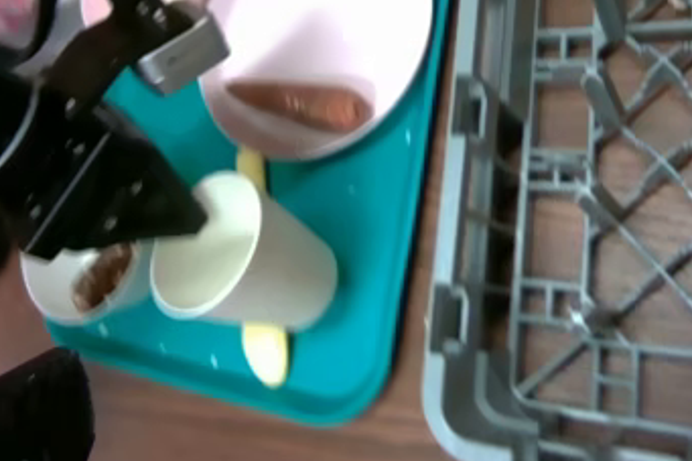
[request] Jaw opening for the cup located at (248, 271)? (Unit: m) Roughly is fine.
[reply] 0.08 m
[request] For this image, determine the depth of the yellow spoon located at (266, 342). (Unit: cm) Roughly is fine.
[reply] 42 cm
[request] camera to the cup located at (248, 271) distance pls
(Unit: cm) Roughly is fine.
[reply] 32 cm
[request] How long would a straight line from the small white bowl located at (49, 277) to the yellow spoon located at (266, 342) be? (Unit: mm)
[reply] 182 mm
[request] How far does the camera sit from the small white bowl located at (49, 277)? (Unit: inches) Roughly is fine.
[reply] 19 in
